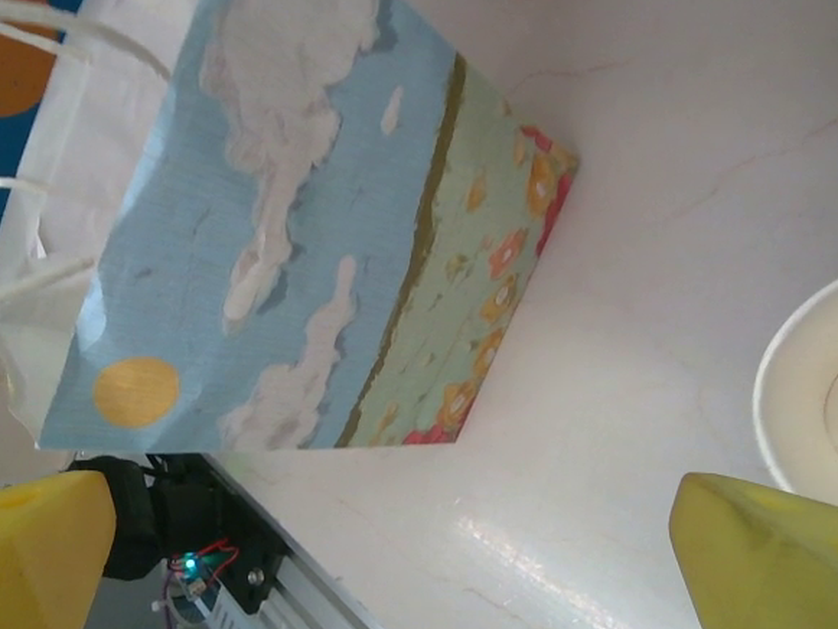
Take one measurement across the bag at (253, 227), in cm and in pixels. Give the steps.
Actual span ≈ 28.8 cm
Edges: (35, 126), (500, 341)
Span in pixels = √((500 - 35)² + (341 - 126)²) = 512 px
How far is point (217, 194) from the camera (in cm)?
19.7
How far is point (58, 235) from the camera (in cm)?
28.0
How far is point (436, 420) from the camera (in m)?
0.36
